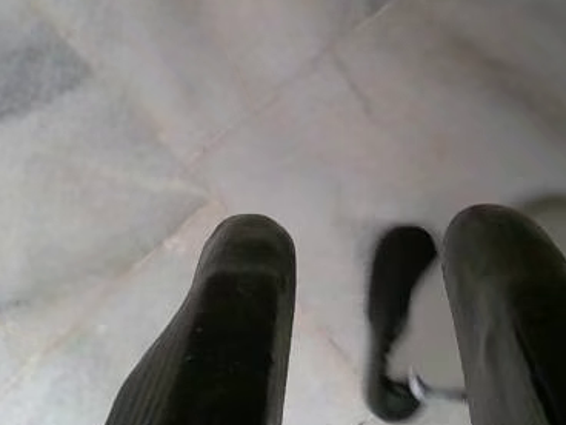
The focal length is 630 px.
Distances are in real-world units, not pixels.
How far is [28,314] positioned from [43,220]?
95mm

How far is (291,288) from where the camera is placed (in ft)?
0.28

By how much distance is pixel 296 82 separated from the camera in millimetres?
631

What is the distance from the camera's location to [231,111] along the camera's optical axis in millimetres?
634

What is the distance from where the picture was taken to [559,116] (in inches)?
24.21

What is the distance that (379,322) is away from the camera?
0.62 m

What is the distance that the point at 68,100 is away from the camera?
64.5cm

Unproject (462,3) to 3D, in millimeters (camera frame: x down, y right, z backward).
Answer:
(-215, 184, -623)

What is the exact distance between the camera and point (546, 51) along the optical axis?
0.62 m

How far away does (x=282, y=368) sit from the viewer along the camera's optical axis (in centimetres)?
7.1

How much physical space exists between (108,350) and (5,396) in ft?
0.37

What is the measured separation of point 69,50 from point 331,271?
34.8 cm

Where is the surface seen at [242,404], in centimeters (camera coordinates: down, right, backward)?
(1.9, -0.4, -6.1)

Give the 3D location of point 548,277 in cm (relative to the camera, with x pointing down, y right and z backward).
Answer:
(0.8, 3.2, -7.4)

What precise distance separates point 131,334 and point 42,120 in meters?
0.23

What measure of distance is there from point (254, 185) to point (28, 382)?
0.30 m

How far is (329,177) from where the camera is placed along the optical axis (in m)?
0.63

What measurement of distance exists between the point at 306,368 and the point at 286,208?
16.2 centimetres
